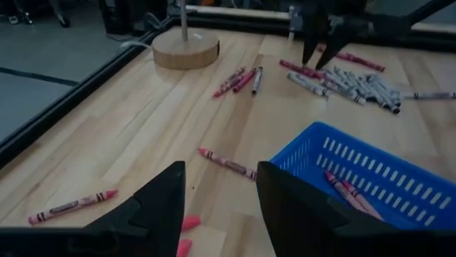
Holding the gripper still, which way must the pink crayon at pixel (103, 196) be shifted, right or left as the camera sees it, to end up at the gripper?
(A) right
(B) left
(A) right
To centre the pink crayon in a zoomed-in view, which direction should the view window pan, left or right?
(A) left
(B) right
(A) left
